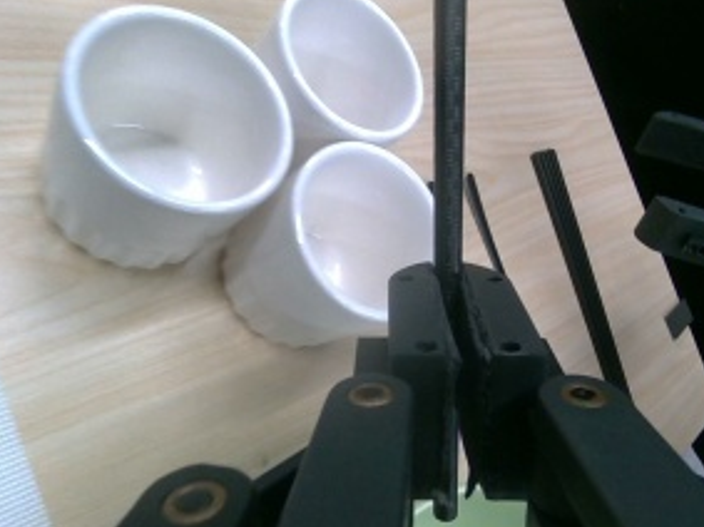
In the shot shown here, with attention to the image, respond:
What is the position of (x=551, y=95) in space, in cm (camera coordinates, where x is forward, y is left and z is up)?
(41.1, -15.5, 13.1)

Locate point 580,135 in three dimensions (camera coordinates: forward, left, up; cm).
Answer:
(42.2, -18.4, 10.3)

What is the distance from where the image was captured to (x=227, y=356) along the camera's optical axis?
21.3 centimetres

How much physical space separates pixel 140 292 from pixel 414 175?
0.11 metres

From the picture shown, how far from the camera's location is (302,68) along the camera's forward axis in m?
0.24

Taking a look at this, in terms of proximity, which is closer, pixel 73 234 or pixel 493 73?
pixel 73 234

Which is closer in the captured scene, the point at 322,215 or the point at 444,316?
the point at 444,316

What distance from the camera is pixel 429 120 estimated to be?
1.051ft

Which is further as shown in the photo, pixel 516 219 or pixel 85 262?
pixel 516 219

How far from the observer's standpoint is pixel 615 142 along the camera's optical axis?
453 millimetres

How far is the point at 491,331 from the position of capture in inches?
3.18

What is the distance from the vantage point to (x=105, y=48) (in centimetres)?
15.4

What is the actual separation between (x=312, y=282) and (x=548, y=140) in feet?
0.96

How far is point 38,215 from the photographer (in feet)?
0.62

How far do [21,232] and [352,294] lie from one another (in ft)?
0.40

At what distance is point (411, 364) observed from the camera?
7.7cm

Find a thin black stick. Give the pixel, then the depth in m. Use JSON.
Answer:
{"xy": [449, 128], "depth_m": 0.095}
